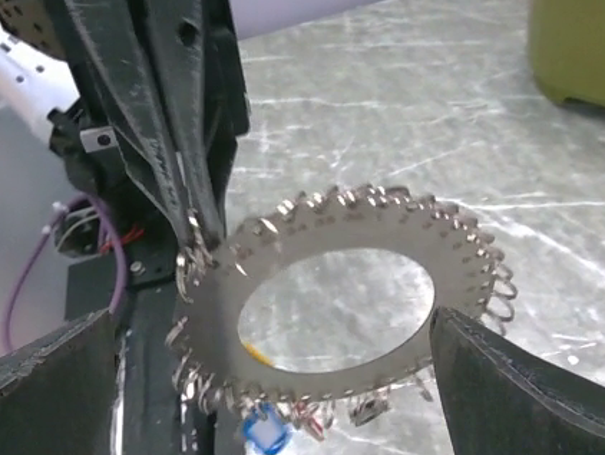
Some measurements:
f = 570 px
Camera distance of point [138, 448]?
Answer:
Point [138, 448] sits about 0.437 m away.
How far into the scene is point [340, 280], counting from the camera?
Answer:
Roughly 0.497 m from the viewpoint.
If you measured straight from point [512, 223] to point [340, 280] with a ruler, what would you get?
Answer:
Around 0.159 m.
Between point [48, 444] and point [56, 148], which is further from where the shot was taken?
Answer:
Point [56, 148] lies farther out.
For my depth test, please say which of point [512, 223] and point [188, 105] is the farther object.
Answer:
That would be point [512, 223].
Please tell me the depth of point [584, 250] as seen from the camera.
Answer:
0.467 m or so.
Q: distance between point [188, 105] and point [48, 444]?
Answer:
They're about 0.134 m apart.
